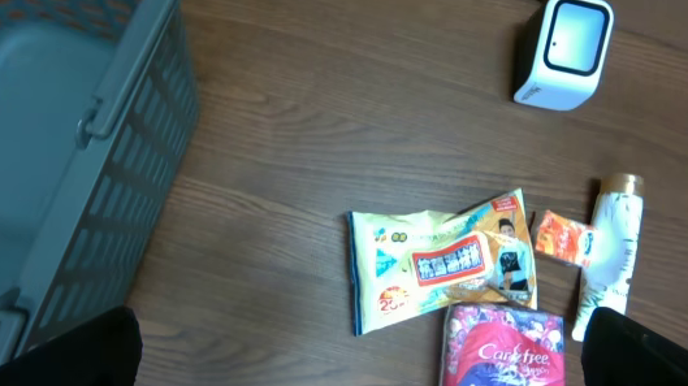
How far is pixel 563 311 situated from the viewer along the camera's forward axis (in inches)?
20.58

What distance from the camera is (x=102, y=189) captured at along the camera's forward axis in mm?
267

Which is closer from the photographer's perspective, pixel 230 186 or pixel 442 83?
pixel 230 186

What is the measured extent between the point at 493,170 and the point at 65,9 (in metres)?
0.515

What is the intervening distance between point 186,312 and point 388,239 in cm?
23.6

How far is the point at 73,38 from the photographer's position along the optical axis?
472 millimetres

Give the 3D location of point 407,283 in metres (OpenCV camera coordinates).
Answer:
(0.071, 0.100, 0.468)

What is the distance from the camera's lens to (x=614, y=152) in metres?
0.565

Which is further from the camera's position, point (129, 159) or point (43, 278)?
point (129, 159)

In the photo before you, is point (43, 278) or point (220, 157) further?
point (220, 157)

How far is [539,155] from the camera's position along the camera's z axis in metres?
0.550

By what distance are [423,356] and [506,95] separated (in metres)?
0.351

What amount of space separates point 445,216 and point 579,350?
0.428m

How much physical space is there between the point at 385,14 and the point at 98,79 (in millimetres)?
357

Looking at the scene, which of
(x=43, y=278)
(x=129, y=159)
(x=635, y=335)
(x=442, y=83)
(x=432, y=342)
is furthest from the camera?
(x=442, y=83)

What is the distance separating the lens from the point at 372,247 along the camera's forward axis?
18.76 inches

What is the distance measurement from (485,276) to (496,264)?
0.018 meters

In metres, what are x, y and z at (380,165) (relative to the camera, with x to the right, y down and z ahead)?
(0.045, -0.034, 0.521)

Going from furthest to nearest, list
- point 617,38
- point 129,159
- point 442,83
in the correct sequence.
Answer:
point 617,38 → point 442,83 → point 129,159

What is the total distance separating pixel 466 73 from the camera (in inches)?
21.86

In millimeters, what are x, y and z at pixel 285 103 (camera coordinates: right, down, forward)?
(-72, -110, 519)

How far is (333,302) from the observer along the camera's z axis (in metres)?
0.490

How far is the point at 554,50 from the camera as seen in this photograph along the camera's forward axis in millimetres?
495
